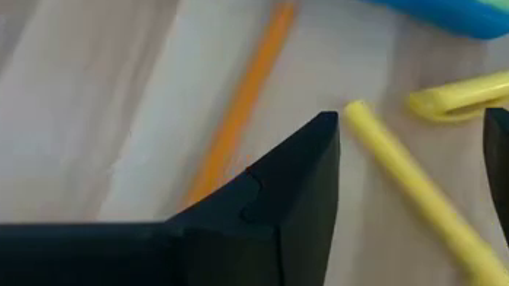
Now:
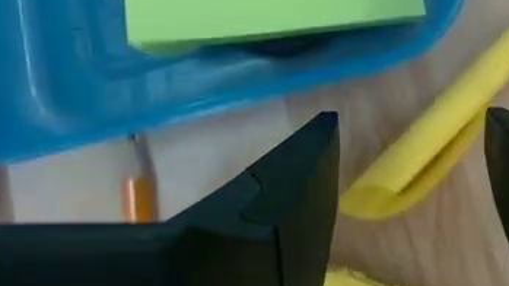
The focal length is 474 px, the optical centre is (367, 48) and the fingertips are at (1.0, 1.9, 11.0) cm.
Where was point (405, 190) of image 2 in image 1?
[449, 112]
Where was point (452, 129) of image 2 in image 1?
[487, 96]
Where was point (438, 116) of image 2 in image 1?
[481, 84]
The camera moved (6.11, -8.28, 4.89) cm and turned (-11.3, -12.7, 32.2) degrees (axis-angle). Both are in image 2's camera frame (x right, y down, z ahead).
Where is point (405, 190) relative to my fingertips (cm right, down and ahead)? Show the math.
Match in image 1: (449, 112)
Lens distortion: small
Corrected for the turn = (449, 112) rotated by (11.3, 12.7, -32.2) degrees = (556, -64)
Shift in y = -64 - 190 = -254 px
Pixels from centre = -64 - 48 = -112 px
Depth = (focal length * move down - pixels from centre * move ahead) / shift = (474 * (-8.28) - (-112) * 4.89) / (-254) = (-3924.72 - (-547.68)) / (-254) = -3377.04 / (-254) = 13.3 cm
Right of the camera = (x - centre x) * depth / focal length = (405 - 367) * 13.3 / 474 = 1.1 cm
Down from the camera = (y - centre y) * depth / focal length = (190 - 48) * 13.3 / 474 = 4.0 cm
Offset = (right, down, depth) - fingertips = (1.1, 4.0, 13.3) - (1.0, 1.9, 11.0) = (0.1, 2.1, 2.3) cm
Between the fingers? no
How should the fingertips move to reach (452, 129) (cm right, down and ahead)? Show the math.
Match in image 1: (487, 96)
Lens distortion: small
Corrected for the turn = (487, 96) rotated by (11.3, 12.7, -32.2) degrees = (586, -103)
Shift in y = -103 - 129 = -232 px
Pixels from centre = -103 - 48 = -151 px
Depth = (focal length * move down - pixels from centre * move ahead) / shift = (474 * (-8.28) - (-151) * 4.89) / (-232) = (-3924.72 - (-738.39)) / (-232) = -3186.33 / (-232) = 13.7 cm
Right of the camera = (x - centre x) * depth / focal length = (452 - 367) * 13.7 / 474 = 2.5 cm
Down from the camera = (y - centre y) * depth / focal length = (129 - 48) * 13.7 / 474 = 2.3 cm
Offset = (right, down, depth) - fingertips = (2.5, 2.3, 13.7) - (1.0, 1.9, 11.0) = (1.5, 0.4, 2.7) cm
Between the fingers? no
